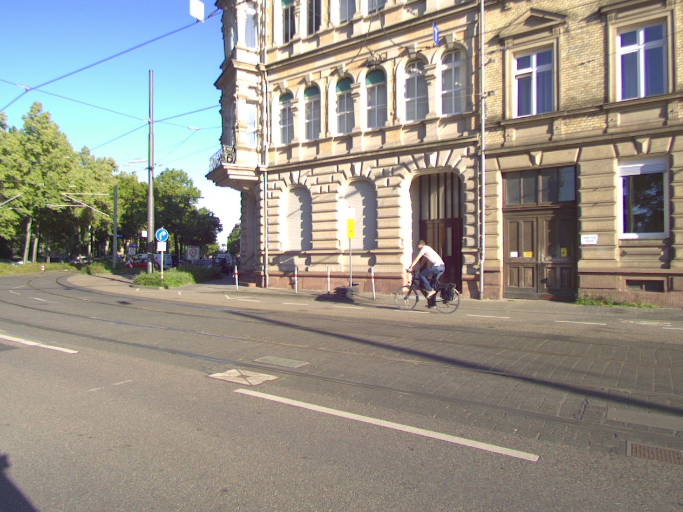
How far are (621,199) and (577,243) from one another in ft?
5.19

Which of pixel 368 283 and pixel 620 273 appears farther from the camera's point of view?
pixel 368 283

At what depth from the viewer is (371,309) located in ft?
37.2

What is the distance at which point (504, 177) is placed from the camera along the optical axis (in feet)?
49.2

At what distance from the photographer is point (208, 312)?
1013 centimetres

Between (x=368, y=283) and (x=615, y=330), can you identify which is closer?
(x=615, y=330)

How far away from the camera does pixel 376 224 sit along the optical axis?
55.4ft

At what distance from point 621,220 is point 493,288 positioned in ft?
12.4

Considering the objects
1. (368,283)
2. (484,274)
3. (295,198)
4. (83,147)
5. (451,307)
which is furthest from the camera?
(83,147)

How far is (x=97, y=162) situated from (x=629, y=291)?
79521 millimetres

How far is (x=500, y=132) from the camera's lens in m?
14.8

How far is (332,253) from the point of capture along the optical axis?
58.3 ft

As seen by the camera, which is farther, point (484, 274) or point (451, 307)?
point (484, 274)

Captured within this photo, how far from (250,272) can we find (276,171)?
4912 mm

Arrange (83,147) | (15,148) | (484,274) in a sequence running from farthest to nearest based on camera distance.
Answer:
(83,147) > (15,148) > (484,274)

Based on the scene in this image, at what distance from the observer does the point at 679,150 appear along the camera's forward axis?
41.2ft

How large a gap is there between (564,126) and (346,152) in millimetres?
7083

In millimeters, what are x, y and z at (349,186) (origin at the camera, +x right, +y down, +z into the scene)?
(280, -2571, 17727)

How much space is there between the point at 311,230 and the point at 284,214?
1.51 metres

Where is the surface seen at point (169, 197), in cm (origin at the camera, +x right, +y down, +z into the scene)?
(-2248, -749, 5882)

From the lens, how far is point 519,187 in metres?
16.6

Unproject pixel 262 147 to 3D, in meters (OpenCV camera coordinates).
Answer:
(-3.40, -4.52, 19.60)

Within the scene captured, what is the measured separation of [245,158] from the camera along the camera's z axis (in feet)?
63.2
